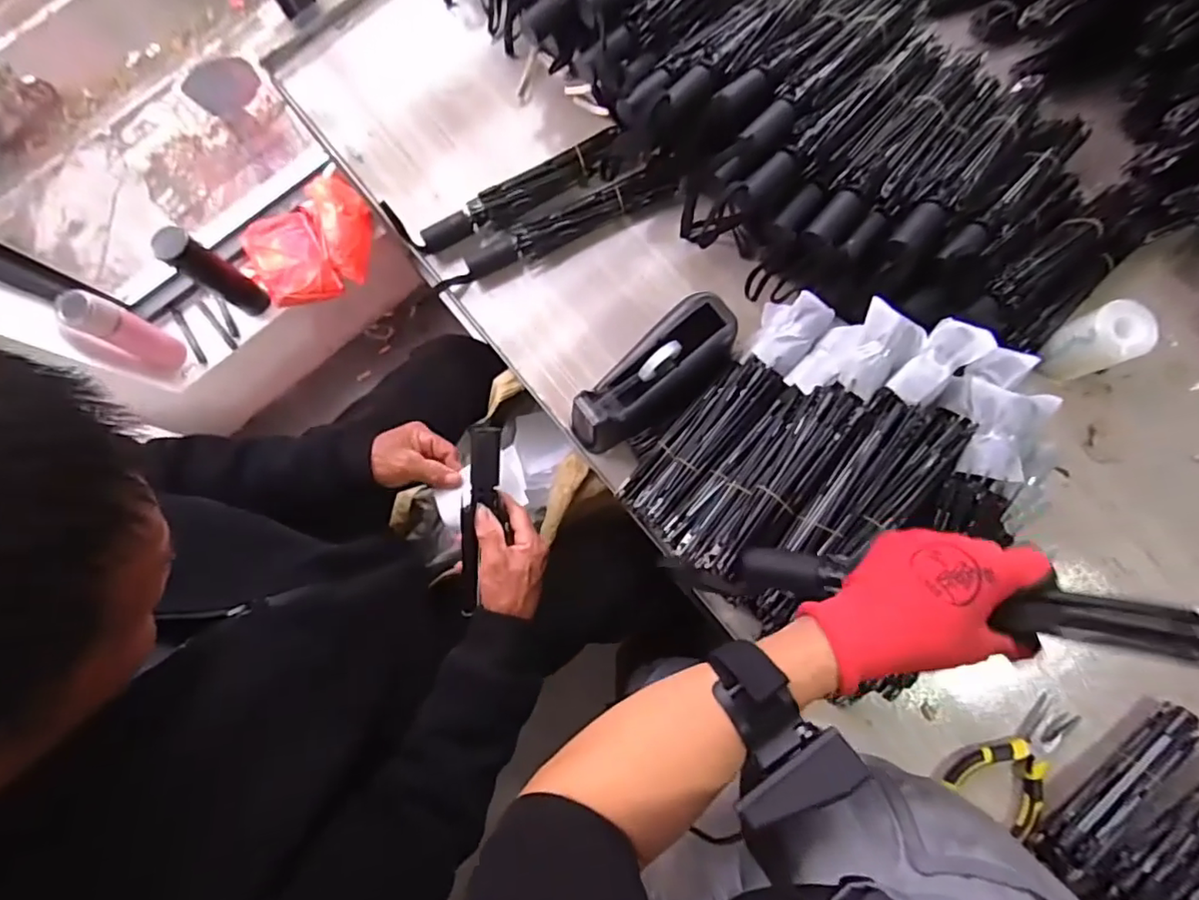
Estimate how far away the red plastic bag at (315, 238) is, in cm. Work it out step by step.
Opposite edges: (260, 285), (370, 207)
Real size ~ 26.2 cm
Size in pixels = sqrt((370 - 260)**2 + (285 - 207)**2) = 135 px
Focal length ~ 570 px
Distance = focal length * real size / size in pixels = 570 * 26.2 / 135 = 110.6 cm
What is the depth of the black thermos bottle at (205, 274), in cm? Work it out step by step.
Opposite edges: (154, 233), (270, 306)
Real size ~ 25.0 cm
Size in pixels = sqrt((270 - 154)**2 + (306 - 233)**2) = 137 px
Distance = focal length * real size / size in pixels = 570 * 25.0 / 137 = 104.0 cm
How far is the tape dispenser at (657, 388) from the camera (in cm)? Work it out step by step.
Opposite edges: (580, 445), (730, 309)
Real size ~ 21.5 cm
Size in pixels = sqrt((730 - 580)**2 + (445 - 309)**2) = 202 px
Distance = focal length * real size / size in pixels = 570 * 21.5 / 202 = 60.7 cm
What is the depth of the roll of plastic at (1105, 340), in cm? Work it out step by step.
Opposite edges: (1037, 368), (1157, 322)
Real size ~ 13.9 cm
Size in pixels = sqrt((1157 - 1037)**2 + (368 - 322)**2) = 129 px
Distance = focal length * real size / size in pixels = 570 * 13.9 / 129 = 61.4 cm
